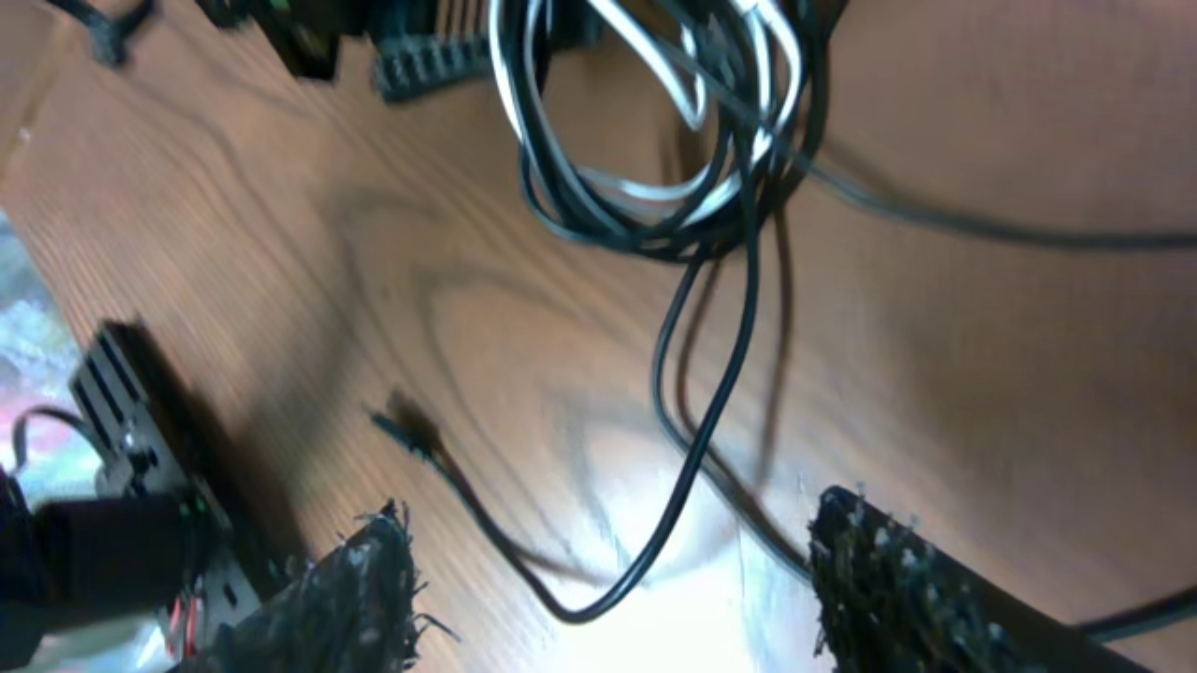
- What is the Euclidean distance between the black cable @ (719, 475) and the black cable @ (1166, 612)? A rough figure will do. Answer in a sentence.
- I'd say 5 inches.
